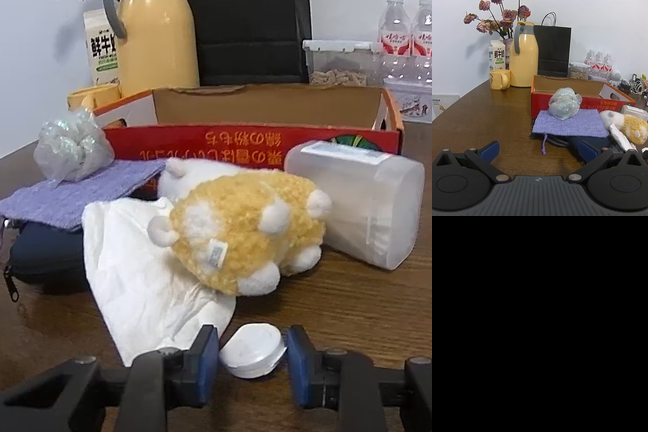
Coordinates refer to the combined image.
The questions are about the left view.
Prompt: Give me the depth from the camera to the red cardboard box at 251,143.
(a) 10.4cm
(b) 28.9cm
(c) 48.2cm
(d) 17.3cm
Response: (b)

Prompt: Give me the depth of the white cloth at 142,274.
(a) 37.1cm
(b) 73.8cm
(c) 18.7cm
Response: (c)

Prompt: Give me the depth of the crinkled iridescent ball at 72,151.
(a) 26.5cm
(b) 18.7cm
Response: (a)

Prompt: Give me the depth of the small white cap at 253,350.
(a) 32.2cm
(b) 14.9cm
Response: (b)

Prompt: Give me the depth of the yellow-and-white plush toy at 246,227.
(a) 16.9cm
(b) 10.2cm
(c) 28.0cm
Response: (a)

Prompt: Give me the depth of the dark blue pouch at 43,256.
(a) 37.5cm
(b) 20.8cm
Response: (b)

